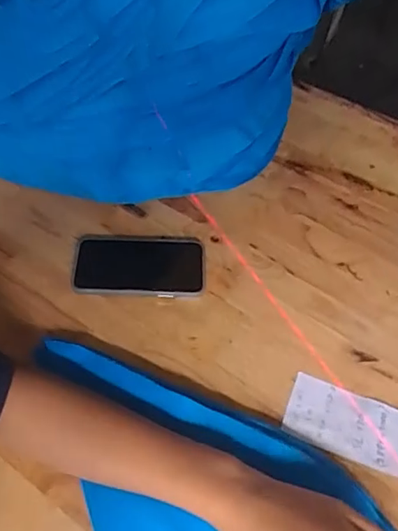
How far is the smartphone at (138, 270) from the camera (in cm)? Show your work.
Opposite edges: (72, 266), (205, 270)
True span across the line of sight ≈ 14.7 cm
Span in pixels = sqrt((205 - 72)^2 + (270 - 266)^2) = 133 px
Focal length ≈ 520 px
Depth = focal length * true span / span in pixels = 520 * 14.7 / 133 = 57.5 cm
